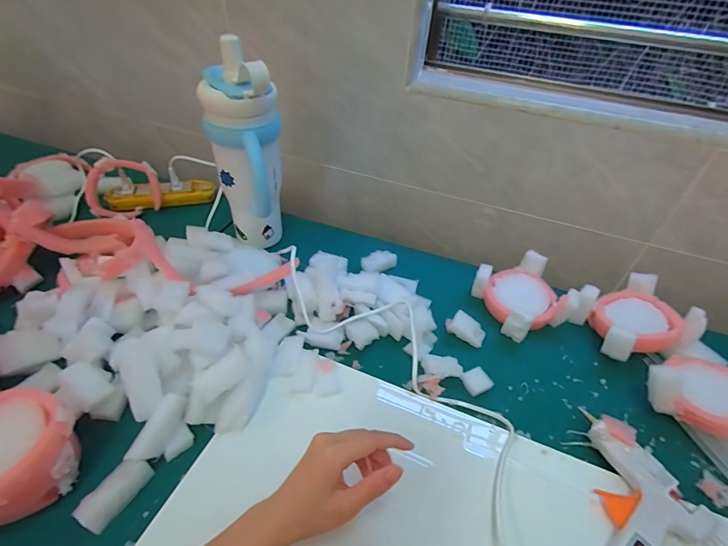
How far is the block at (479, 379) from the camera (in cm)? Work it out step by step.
Edge pixels: (464, 387), (488, 375)
Real span ≈ 3.3 cm
Apparent span = √((488 − 464)² + (387 − 375)²) = 27 px
Focal length ≈ 380 px
Distance from the camera = focal length × real span / apparent span = 380 × 3.3 / 27 = 46.4 cm
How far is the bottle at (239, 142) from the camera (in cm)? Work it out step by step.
Edge pixels: (226, 34), (265, 248)
Real span ≈ 30.6 cm
Apparent span = √((265 − 226)² + (248 − 34)²) = 218 px
Distance from the camera = focal length × real span / apparent span = 380 × 30.6 / 218 = 53.3 cm
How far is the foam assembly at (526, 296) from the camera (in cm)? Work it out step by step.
Edge pixels: (481, 264), (522, 340)
Real span ≈ 12.9 cm
Apparent span = √((522 − 481)² + (340 − 264)²) = 86 px
Distance from the camera = focal length × real span / apparent span = 380 × 12.9 / 86 = 57.0 cm
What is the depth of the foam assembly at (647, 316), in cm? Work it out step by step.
Edge pixels: (587, 317), (706, 317)
Real span ≈ 16.8 cm
Apparent span = 706 − 587 = 119 px
Distance from the camera = focal length × real span / apparent span = 380 × 16.8 / 119 = 53.6 cm
